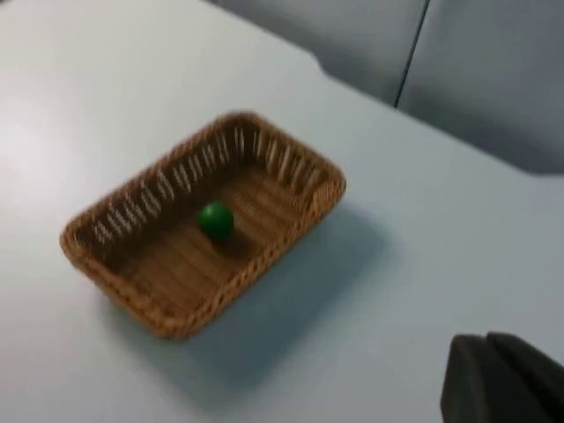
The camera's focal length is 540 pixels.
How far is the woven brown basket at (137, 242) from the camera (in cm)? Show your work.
Actual span ≈ 29.0 cm
Opposite edges: (111, 297), (289, 136)
Span in pixels = √((289 − 111)² + (297 − 136)²) = 240 px
Distance = focal length × actual span / span in pixels = 540 × 29.0 / 240 = 65.2 cm
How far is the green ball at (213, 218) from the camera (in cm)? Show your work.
Actual span ≈ 4.5 cm
Opposite edges: (203, 208), (230, 234)
Span in pixels = √((230 − 203)² + (234 − 208)²) = 37 px
Distance = focal length × actual span / span in pixels = 540 × 4.5 / 37 = 65.7 cm
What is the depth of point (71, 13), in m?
0.90
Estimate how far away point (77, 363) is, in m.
0.56
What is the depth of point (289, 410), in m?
0.55
